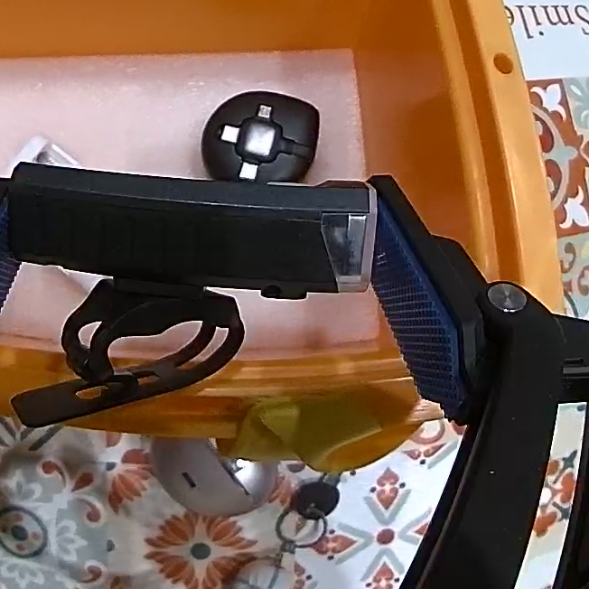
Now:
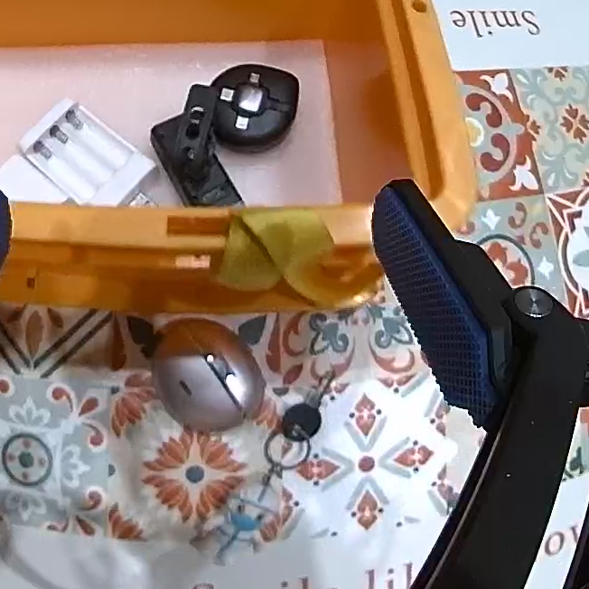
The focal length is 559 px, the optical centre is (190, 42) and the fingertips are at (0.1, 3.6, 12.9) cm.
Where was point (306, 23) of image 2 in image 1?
[332, 29]
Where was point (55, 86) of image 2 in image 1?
[31, 107]
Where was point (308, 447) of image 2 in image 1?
[324, 524]
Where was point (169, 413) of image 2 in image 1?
[171, 496]
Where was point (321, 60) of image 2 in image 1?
[349, 75]
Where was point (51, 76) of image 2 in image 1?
[26, 94]
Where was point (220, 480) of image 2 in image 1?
[228, 556]
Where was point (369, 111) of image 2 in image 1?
[409, 140]
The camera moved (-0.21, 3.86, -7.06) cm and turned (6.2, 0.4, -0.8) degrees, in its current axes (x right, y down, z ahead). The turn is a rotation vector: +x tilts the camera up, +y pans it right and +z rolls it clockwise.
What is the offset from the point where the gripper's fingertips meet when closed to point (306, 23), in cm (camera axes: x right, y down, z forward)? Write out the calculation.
Match in image 1: (332, 29)
Lens distortion: small
Corrected for the turn = (332, 29) rotated by (-6.2, -0.4, 0.8) degrees = (328, 92)
Parallax in y = 92 - 23 = 69 px
Pixels from centre = 92 - 42 = 50 px
Depth = (focal length * move down - pixels from centre * move ahead) / parallax = (559 * 3.86 - 50 * (-7.06)) / 69 = (2157.74 - (-353)) / 69 = 2510.74 / 69 = 36.4 cm
Right of the camera ~ 7.7 cm
Down from the camera ~ -1.3 cm
Offset = (right, down, depth) - fingertips = (7.7, -1.3, 36.4) - (0.1, 3.6, 12.9) = (7.6, -4.9, 23.5) cm
Between the fingers? no
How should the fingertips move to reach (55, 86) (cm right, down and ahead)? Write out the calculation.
Match in image 1: (31, 107)
Lens distortion: small
Corrected for the turn = (31, 107) rotated by (-6.2, -0.4, 0.8) degrees = (22, 167)
Parallax in y = 167 - 86 = 81 px
Pixels from centre = 167 - 42 = 125 px
Depth = (focal length * move down - pixels from centre * move ahead) / parallax = (559 * 3.86 - 125 * (-7.06)) / 81 = (2157.74 - (-882.5)) / 81 = 3040.24 / 81 = 37.5 cm
Right of the camera ~ -9.3 cm
Down from the camera ~ 3.0 cm
Offset = (right, down, depth) - fingertips = (-9.3, 3.0, 37.5) - (0.1, 3.6, 12.9) = (-9.4, -0.6, 24.6) cm
Between the fingers? no
